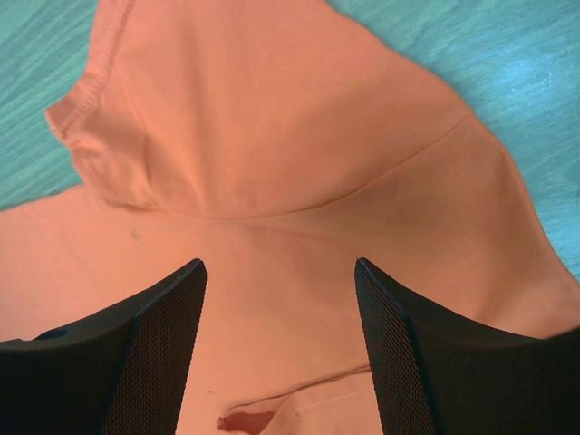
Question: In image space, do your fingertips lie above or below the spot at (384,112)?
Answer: below

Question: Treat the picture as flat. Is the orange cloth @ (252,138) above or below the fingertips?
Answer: above

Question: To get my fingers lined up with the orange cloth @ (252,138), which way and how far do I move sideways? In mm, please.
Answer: left 15 mm

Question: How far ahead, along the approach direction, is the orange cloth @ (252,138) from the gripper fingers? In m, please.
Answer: 0.078 m

